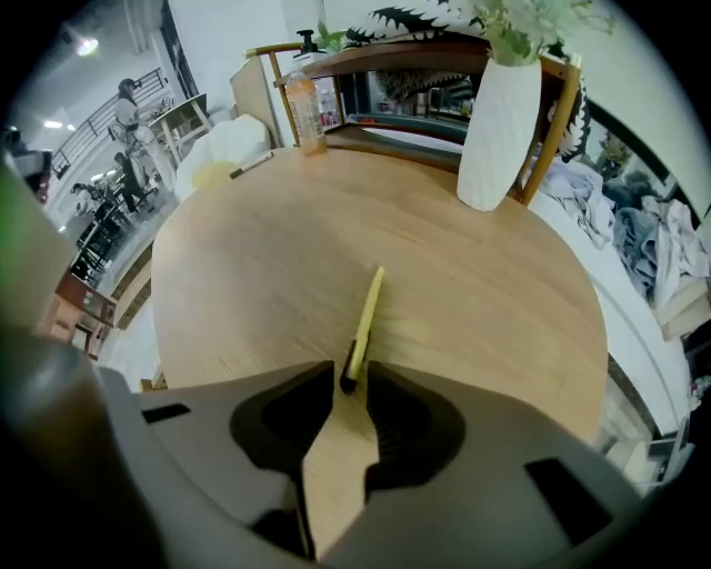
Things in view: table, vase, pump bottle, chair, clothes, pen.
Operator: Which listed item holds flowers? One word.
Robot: Vase
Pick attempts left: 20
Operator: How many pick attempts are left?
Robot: There are 20 pick attempts left.
Operator: Tell me the distance from the viewpoint to the slim yellow pen near (366, 317). (in centimetres)
Robot: Roughly 12.7 cm from the viewpoint.
Operator: which is nearer, the spot at pixel (239, 210) or the spot at pixel (384, 321)
Robot: The spot at pixel (384, 321), by the look of it.
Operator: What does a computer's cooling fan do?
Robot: It moves air to carry heat away from the computer's parts.
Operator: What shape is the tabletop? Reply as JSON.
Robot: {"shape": "round"}
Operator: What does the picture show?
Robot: A gripper is held over a wooden table with a thin yellow object, a bottle and a white vase on it, in a busy indoor space.
Operator: With the spot at pixel (438, 362) as zero, what's the depth of the spot at pixel (254, 272)? (in centimetres)
Robot: Approximately 6.5 cm.
